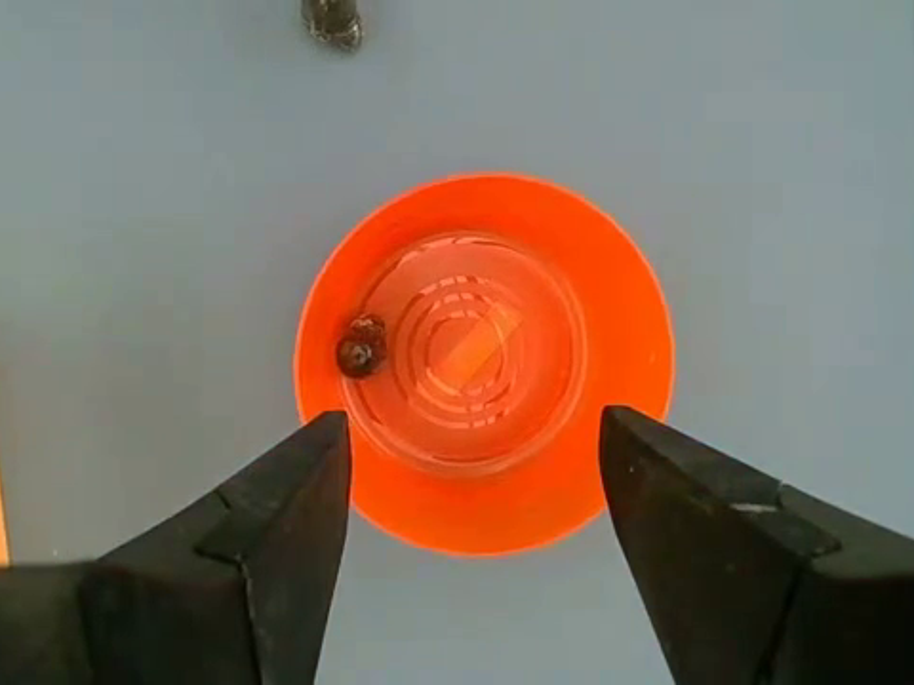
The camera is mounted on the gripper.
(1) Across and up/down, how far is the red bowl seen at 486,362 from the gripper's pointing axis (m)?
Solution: Go 0.016 metres right and 0.033 metres down.
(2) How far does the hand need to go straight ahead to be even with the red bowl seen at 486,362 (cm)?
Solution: The red bowl seen at 486,362: 11.7 centimetres.
